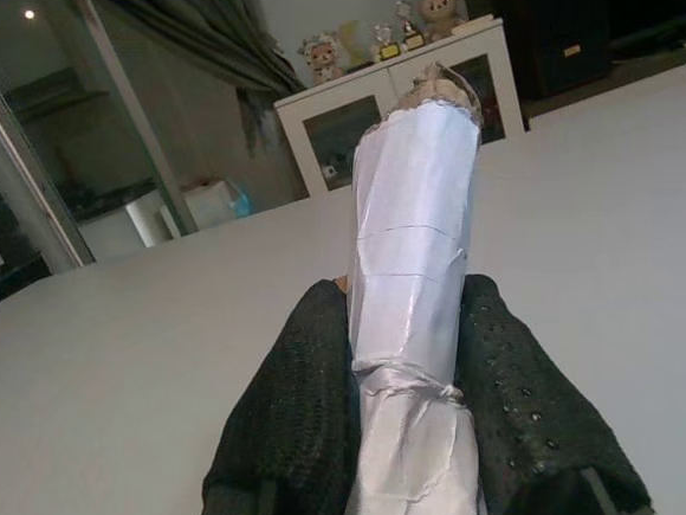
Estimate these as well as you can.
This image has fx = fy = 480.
Prompt: Seen from the camera, which is farther off, the spot at (283, 334) or the spot at (331, 57)?
Response: spot at (331, 57)

Prompt: The spot at (414, 124) is how far from the camera? In mm, please. Number only.
Response: 89

Prompt: Can you tell how far the spot at (370, 377) is from the camera? In mm, please. Number only.
Response: 70

